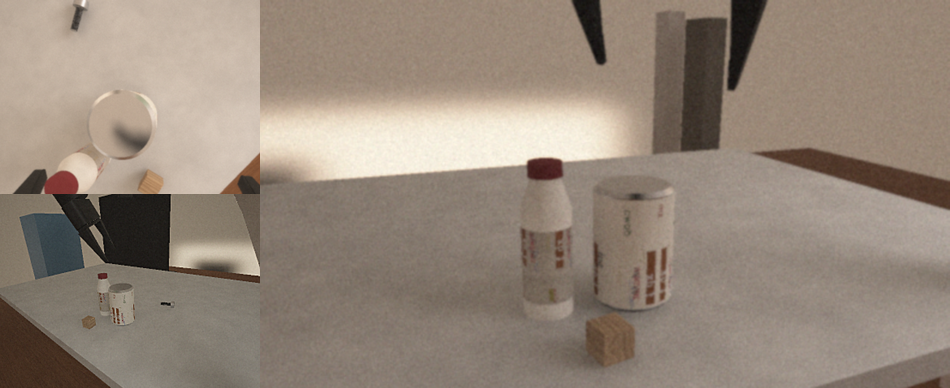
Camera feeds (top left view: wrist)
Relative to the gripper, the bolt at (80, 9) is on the left.
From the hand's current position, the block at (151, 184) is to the right.
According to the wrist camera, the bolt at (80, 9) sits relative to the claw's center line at 6 centimeters up.
